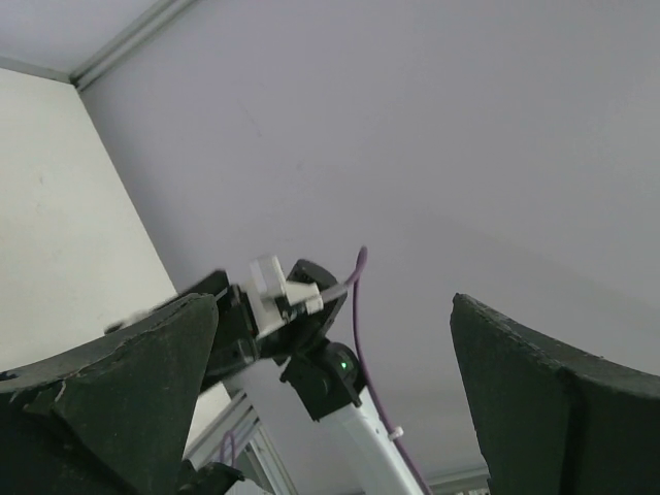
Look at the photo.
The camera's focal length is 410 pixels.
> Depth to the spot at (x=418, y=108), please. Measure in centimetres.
Approximately 66.1 centimetres
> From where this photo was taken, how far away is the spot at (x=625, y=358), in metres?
Approximately 0.642 metres
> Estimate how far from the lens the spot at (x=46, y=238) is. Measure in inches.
Approximately 23.8 inches
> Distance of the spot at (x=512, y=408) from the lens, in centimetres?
Approximately 9.5 centimetres
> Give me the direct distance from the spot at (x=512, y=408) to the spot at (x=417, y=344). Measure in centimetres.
Approximately 66.5 centimetres
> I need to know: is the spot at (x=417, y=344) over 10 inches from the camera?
Yes
